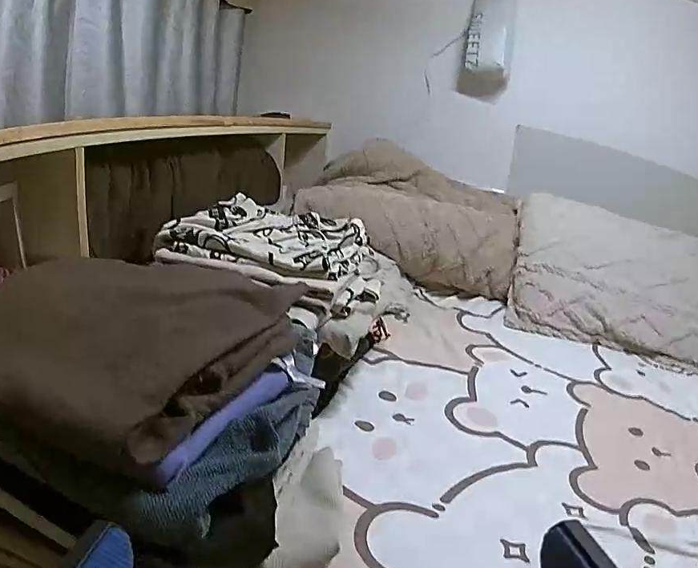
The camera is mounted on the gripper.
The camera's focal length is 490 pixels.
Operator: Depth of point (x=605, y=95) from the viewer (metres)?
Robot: 1.207 metres
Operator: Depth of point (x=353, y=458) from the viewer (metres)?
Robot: 0.463 metres
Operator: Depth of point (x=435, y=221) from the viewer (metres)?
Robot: 0.979 metres
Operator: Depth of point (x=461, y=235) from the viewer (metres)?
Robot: 0.985 metres
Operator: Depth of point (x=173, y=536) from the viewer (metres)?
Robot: 0.214 metres
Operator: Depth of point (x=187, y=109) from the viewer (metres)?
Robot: 1.158 metres
